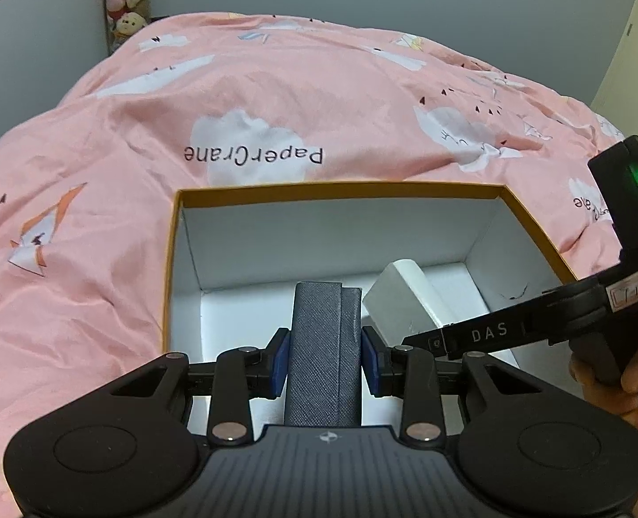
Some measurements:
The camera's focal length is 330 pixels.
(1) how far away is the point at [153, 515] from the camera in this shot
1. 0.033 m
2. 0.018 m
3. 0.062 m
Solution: 1
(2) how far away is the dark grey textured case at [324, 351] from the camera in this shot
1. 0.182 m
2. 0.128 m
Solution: 2
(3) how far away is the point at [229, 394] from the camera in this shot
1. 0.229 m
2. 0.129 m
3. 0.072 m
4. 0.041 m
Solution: 3
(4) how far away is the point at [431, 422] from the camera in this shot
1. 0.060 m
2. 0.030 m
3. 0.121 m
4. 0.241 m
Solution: 1
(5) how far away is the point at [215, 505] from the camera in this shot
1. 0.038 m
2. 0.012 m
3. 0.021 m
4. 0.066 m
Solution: 1
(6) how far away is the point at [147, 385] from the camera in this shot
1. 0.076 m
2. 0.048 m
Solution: 1
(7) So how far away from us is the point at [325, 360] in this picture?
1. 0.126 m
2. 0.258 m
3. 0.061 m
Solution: 1
